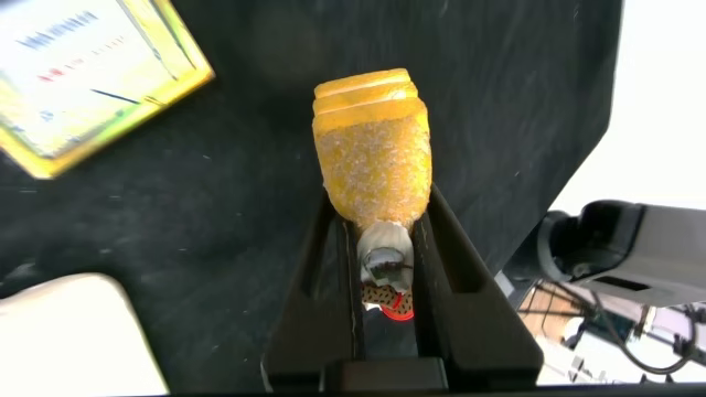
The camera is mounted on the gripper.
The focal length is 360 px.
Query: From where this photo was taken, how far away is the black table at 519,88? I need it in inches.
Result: 11.9
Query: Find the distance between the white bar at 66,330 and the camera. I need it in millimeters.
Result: 111
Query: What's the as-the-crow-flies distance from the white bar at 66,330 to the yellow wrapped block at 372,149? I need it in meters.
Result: 0.112
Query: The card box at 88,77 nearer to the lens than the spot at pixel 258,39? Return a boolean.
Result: true
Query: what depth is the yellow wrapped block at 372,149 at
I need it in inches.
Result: 3.2
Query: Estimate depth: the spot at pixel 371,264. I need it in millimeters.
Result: 89
